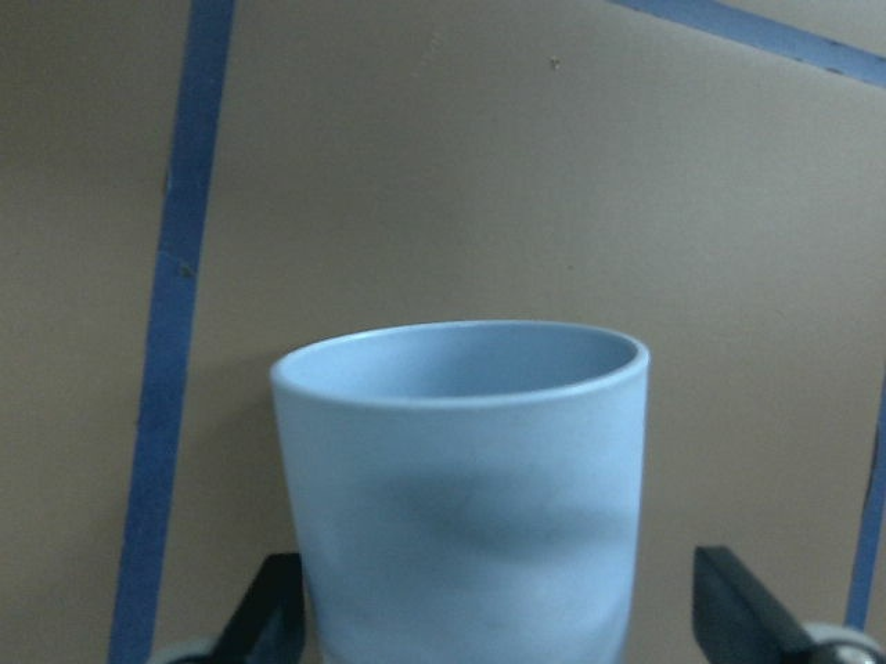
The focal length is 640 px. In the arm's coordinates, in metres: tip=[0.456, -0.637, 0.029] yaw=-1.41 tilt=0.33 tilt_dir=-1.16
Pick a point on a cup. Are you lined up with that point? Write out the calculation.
Cup: at (463, 457)
Going straight down, the gripper lands at: (493, 565)
Gap right in the picture ≈ -0.019 m
Gap up in the picture ≈ 0.035 m
Picture right, in the arm's axes = (cos(yaw), sin(yaw)) = (cos(-1.41), sin(-1.41)) = (0.160, -0.987)
Picture up, in the arm's axes = (-sin(yaw), cos(yaw)) = (0.987, 0.160)
Move = gap right × picture right + gap up × picture up = -0.019 × (0.160, -0.987) + 0.035 × (0.987, 0.160) = (0.032, 0.024) m
New position = tip + move = (0.456, -0.637) + (0.032, 0.024) = (0.488, -0.613) m
Distance to move = √(0.032² + 0.024²) = 0.040 m
Lined up (within 0.02 m)? 0.040 ≥ 0.02, so no
